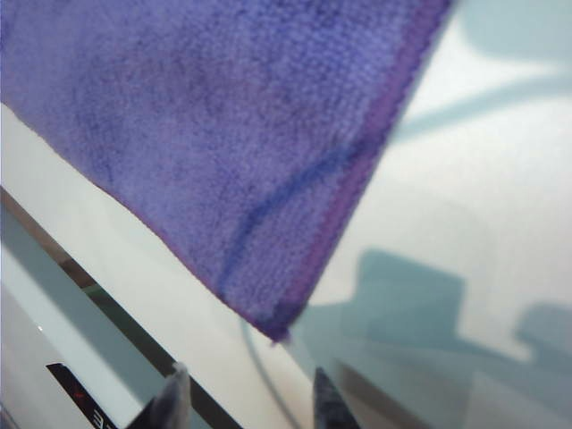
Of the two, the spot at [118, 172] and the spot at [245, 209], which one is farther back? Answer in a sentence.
The spot at [118, 172], it's more distant.
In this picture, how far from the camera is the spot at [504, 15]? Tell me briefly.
Roughly 6.6 centimeters from the viewpoint.
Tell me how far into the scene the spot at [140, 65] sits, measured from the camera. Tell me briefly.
Close to 11.1 centimeters.
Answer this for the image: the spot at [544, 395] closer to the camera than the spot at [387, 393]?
yep
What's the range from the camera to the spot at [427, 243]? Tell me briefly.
Depth: 8.6 centimeters.
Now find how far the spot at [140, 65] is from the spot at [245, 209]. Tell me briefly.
About 4.8 centimeters apart.
